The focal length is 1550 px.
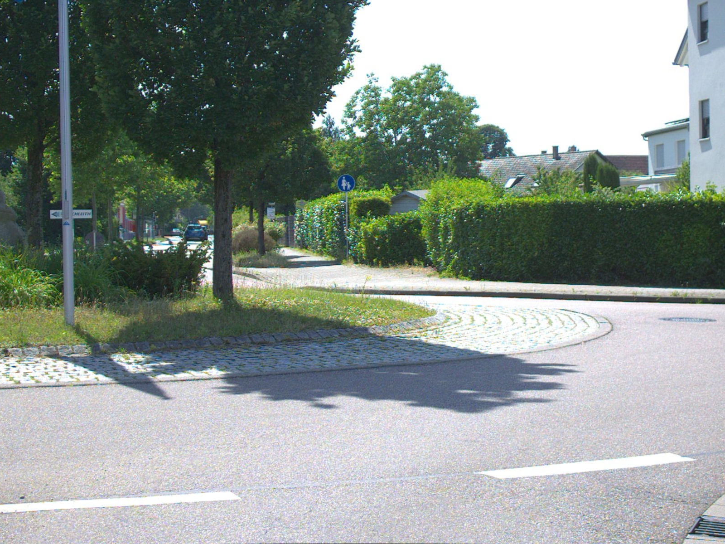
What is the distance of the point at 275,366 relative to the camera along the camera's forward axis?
14957mm

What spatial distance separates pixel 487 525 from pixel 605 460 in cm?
224

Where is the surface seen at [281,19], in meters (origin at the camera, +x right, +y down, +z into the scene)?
(-0.94, -2.90, 17.92)

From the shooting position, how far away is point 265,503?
8.54 metres

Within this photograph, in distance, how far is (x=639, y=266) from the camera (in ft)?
116

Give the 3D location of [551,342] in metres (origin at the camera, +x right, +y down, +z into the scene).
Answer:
(2.20, 0.81, 18.07)

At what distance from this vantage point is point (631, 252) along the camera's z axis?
116 ft

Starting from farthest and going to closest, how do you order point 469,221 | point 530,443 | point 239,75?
point 469,221 > point 239,75 > point 530,443

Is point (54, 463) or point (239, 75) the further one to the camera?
point (239, 75)

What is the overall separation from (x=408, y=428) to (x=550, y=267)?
85.2 feet

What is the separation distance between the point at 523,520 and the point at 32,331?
31.5 feet

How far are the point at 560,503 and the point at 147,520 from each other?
7.52 feet

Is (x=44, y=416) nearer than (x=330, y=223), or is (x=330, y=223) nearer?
(x=44, y=416)

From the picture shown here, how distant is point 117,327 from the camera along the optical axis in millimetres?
17121

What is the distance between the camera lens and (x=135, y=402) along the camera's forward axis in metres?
12.6

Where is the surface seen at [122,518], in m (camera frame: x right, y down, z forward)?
(-1.26, 1.29, 8.14)

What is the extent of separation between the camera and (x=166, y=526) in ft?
25.9

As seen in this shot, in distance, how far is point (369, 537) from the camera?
7.71m

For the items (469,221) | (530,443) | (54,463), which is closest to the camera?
(54,463)

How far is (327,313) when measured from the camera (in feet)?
62.4

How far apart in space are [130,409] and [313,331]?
18.2 feet

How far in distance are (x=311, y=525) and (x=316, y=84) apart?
35.8 ft

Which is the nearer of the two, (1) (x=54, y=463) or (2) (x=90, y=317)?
(1) (x=54, y=463)
